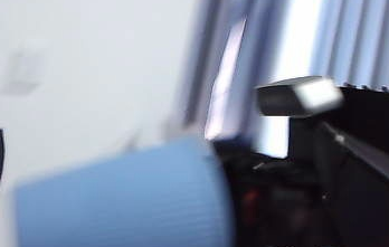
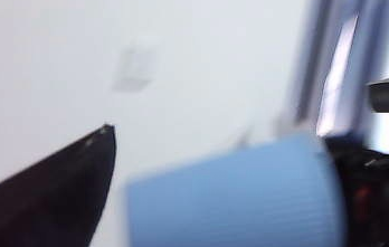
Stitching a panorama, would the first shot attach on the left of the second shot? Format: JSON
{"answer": "no"}
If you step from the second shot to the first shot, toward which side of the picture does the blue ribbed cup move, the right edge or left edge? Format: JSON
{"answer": "left edge"}
